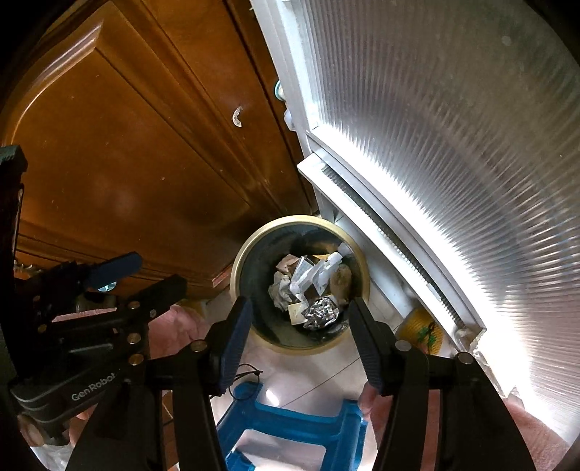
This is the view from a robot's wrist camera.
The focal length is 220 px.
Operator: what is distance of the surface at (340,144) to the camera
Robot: 15.1 centimetres
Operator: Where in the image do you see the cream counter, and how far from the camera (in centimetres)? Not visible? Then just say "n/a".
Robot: n/a
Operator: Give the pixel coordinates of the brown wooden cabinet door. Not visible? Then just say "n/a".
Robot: (127,144)
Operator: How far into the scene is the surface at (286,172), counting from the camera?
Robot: 33.1 centimetres
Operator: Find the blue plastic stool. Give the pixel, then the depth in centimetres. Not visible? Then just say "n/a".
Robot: (290,427), 32.3 centimetres
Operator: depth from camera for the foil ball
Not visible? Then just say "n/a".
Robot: 42.9 centimetres
